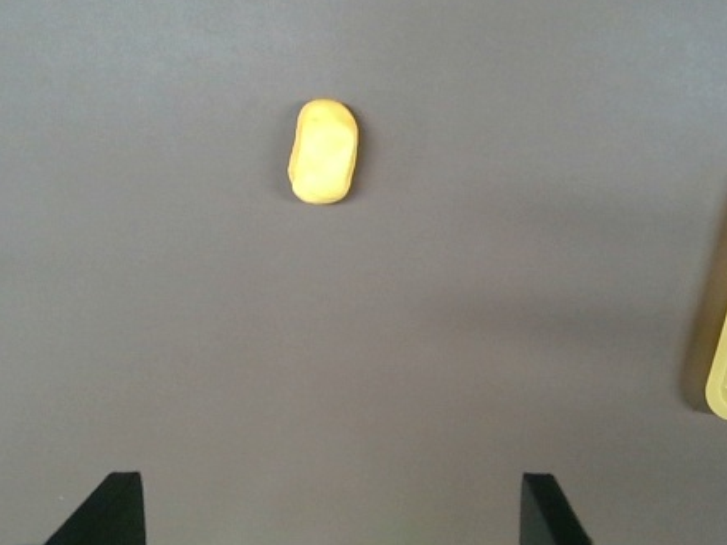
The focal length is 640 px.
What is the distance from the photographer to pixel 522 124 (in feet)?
1.920

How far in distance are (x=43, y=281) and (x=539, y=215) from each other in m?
0.498

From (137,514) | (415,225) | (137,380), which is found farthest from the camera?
(137,380)

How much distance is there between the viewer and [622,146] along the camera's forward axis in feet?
1.916

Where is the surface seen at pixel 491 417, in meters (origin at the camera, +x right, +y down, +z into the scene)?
(0.132, 0.149, 0.656)

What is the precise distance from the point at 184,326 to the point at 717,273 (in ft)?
1.730

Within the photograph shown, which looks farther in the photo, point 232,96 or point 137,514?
point 232,96

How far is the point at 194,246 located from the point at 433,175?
24.4cm

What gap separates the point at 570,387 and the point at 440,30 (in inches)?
14.50

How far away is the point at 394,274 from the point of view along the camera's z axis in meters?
0.628

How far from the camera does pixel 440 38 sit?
1.877ft

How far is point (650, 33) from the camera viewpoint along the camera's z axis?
1.835 ft

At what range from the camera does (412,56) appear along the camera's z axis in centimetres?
57.8

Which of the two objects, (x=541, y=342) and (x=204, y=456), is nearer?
(x=541, y=342)

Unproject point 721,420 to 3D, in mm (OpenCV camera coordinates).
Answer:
(364, 150, 640)

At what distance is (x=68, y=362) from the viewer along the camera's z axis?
673mm

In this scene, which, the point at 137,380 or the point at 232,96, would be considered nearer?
the point at 232,96

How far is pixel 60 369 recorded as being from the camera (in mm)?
675

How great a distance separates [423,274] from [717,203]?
28.3 cm

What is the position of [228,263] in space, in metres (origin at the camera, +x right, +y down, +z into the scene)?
(-0.133, -0.009, 0.636)

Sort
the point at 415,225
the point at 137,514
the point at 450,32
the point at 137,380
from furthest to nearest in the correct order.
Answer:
the point at 137,380, the point at 415,225, the point at 450,32, the point at 137,514

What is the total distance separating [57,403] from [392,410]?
14.11 inches

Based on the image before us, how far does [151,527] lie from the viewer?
2.348 ft
